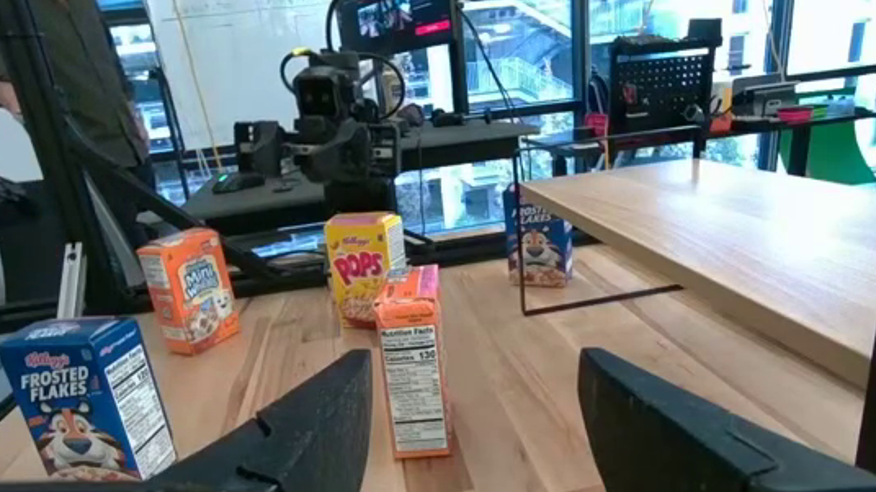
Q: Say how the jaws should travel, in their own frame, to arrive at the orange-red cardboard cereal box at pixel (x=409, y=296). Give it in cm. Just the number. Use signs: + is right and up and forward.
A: -2.5, -7.7, 22.4
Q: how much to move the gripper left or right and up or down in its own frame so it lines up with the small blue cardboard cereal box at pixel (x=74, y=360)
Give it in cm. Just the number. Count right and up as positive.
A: -23.8, -11.1
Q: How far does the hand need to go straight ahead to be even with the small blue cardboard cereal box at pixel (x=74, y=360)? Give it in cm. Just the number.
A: 19.8
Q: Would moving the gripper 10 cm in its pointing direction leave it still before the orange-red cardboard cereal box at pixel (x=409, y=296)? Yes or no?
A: yes
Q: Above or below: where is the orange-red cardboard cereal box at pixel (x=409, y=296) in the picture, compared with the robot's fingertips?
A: above
